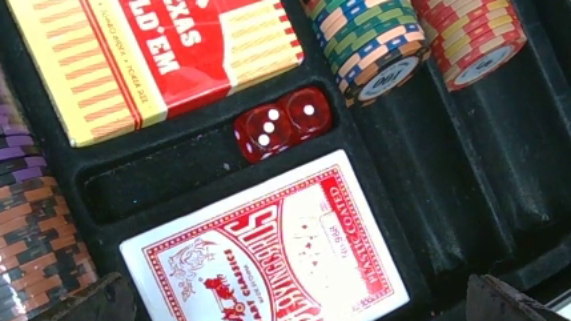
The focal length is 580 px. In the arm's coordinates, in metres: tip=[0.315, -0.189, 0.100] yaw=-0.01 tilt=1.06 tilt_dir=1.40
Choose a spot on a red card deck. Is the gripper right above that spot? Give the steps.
Red card deck: pixel (264, 276)
Where the gripper would land: (251, 296)
Gap right in the picture: about 0.004 m
Gap up in the picture: about 0.007 m
Picture right, in the arm's axes = (cos(yaw), sin(yaw)) = (cos(-0.01), sin(-0.01)) = (1.000, -0.010)
Picture up, in the arm's axes = (-sin(yaw), cos(yaw)) = (0.010, 1.000)
Move = gap right * picture right + gap up * picture up = 0.004 * (1.000, -0.010) + 0.007 * (0.010, 1.000) = (0.004, 0.007) m
Target = tip + move = (0.315, -0.189) + (0.004, 0.007) = (0.319, -0.182) m
Distance to move = sqrt(0.004^2 + 0.007^2) = 0.008 m
Lined up (within 0.02 m)? 0.008 < 0.02, so yes
